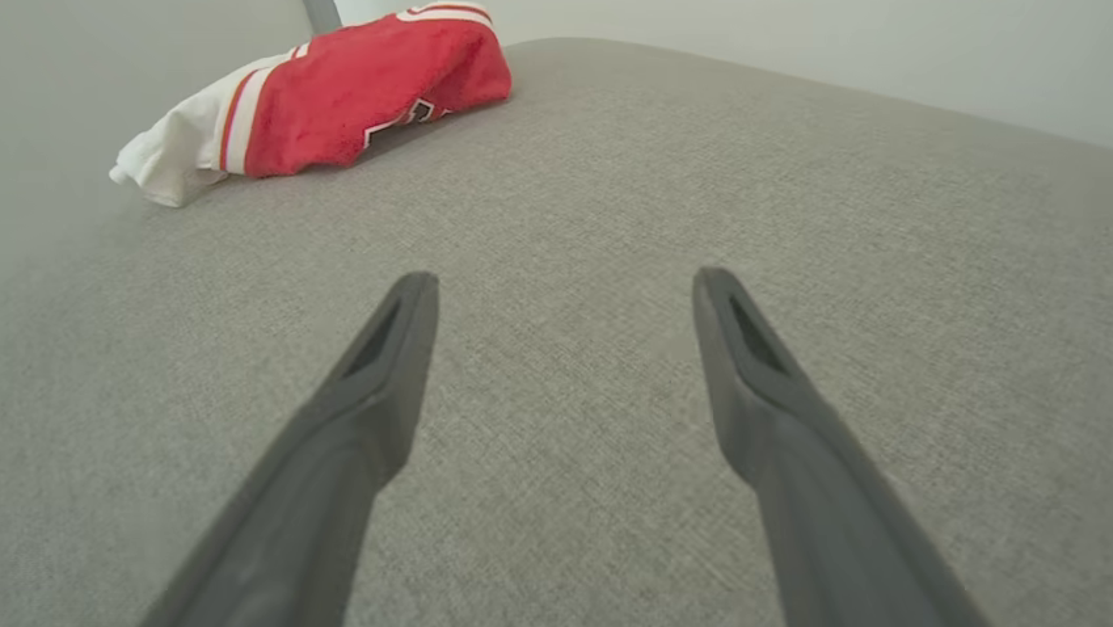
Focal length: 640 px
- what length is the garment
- Best guess, 22.1 cm.
